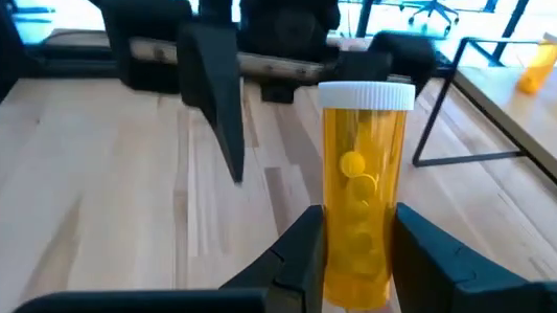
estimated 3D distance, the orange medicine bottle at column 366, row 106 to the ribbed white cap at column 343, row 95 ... 0.7cm
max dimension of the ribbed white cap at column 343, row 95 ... 2.6cm
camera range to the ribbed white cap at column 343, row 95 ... 8.8cm
